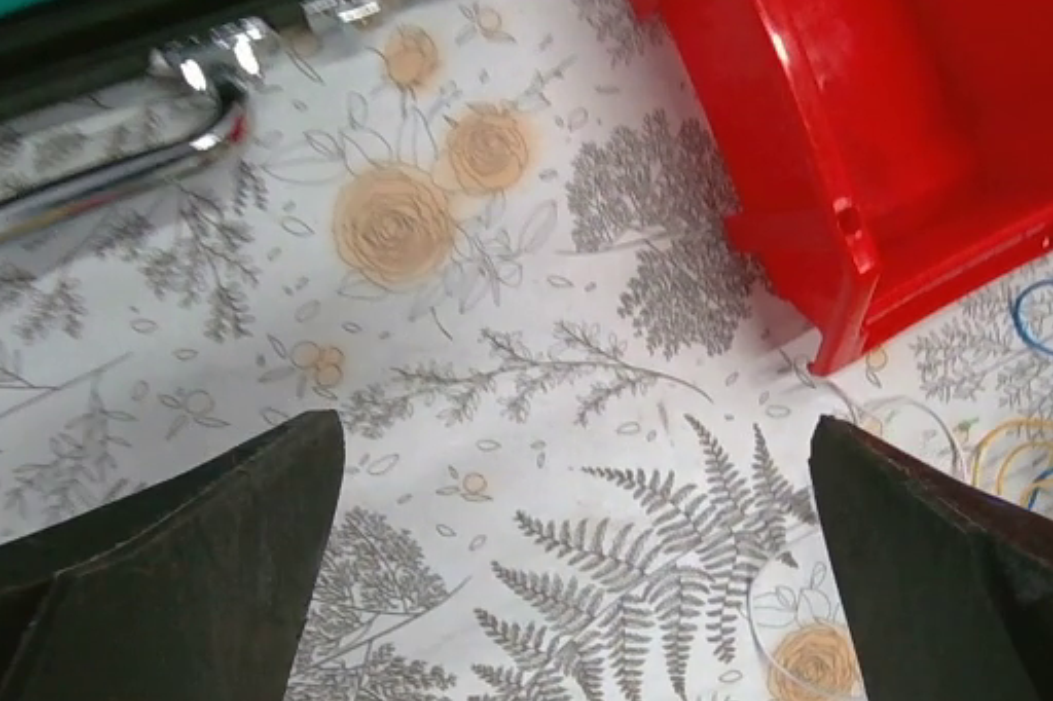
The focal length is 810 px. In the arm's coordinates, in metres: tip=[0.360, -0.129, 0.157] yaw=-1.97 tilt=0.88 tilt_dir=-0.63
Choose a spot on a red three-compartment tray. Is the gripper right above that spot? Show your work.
Red three-compartment tray: pixel (959, 44)
Where the gripper would land: (479, 377)
Error right in the picture ~ 0.178 m
Error up in the picture ~ 0.125 m
Picture right, in the arm's axes = (cos(yaw), sin(yaw)) = (cos(-1.97), sin(-1.97)) = (-0.389, -0.921)
Picture up, in the arm's axes = (-sin(yaw), cos(yaw)) = (0.921, -0.389)
Move = error right * picture right + error up * picture up = 0.178 * (-0.389, -0.921) + 0.125 * (0.921, -0.389) = (0.046, -0.213) m
Target = tip + move = (0.360, -0.129) + (0.046, -0.213) = (0.406, -0.342) m
Distance to move = sqrt(0.046**2 + (-0.213)**2) = 0.218 m
Lined up (within 0.02 m)? 0.218 >= 0.02, so no
